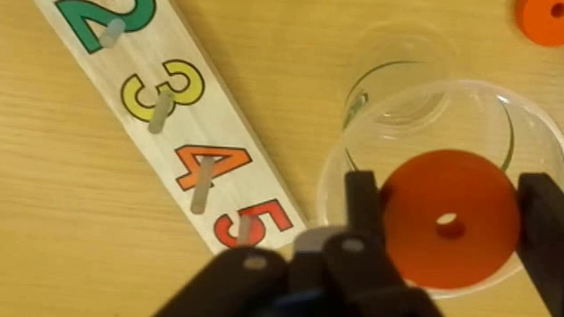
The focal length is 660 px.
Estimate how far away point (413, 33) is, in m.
0.324
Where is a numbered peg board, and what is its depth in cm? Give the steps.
Pixel: (140, 58)
Endpoints: (102, 98), (196, 40)
Size in the image = sqrt((196 - 102)^2 + (98 - 40)^2) = 110 px
Actual size ≈ 5.4 cm
Depth = focal length * actual size / size in the image = 660 * 5.4 / 110 = 32.4 cm
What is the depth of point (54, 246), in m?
0.368
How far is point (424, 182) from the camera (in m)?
0.165
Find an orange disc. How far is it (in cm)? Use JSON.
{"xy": [450, 246], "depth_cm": 16.6}
